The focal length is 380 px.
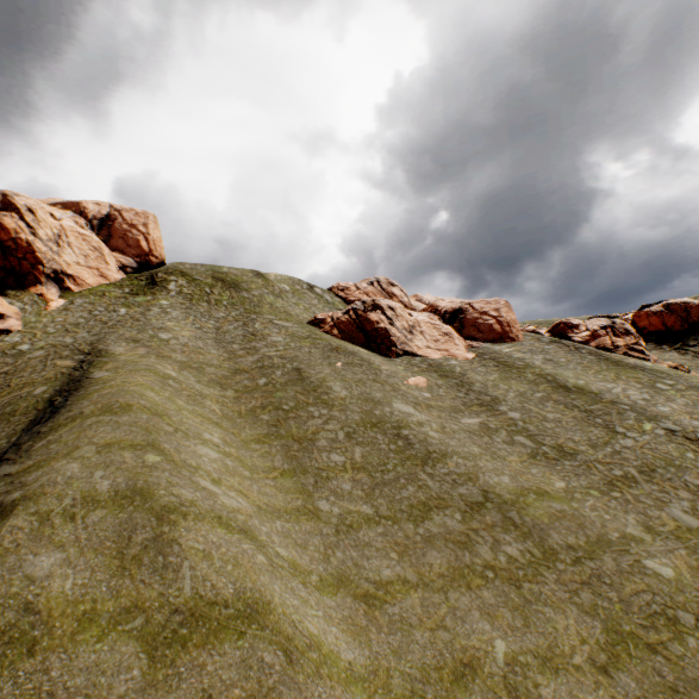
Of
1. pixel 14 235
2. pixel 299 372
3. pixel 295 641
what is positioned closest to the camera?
pixel 295 641

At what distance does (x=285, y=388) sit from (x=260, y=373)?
347cm

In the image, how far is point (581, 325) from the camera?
49321 millimetres

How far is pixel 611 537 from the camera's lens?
17812mm

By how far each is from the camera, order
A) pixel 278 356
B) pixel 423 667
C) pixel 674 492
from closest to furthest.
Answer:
pixel 423 667 → pixel 674 492 → pixel 278 356

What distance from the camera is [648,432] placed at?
25.9 meters

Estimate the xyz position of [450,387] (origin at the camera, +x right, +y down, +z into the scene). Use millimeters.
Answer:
(8572, 3253, 32625)

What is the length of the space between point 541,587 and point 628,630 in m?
2.83

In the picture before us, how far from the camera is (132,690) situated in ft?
26.6

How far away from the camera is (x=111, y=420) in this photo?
16243 millimetres

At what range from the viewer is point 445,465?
837 inches

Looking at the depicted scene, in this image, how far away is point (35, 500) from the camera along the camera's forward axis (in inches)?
449

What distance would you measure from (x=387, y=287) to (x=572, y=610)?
188 ft

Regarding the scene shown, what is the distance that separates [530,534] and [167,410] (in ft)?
59.7

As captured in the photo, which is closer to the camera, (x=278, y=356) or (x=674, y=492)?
(x=674, y=492)

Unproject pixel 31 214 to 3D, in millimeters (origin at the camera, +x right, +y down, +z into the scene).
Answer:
(-33601, -14194, 39332)

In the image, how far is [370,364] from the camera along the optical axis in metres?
34.6

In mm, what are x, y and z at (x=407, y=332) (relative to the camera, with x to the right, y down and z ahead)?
(6522, -1853, 43005)

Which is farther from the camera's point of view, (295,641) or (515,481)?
(515,481)

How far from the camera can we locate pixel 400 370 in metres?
35.4

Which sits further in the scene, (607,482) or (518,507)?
(607,482)

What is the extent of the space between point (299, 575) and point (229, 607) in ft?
11.5

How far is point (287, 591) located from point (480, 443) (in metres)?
16.7
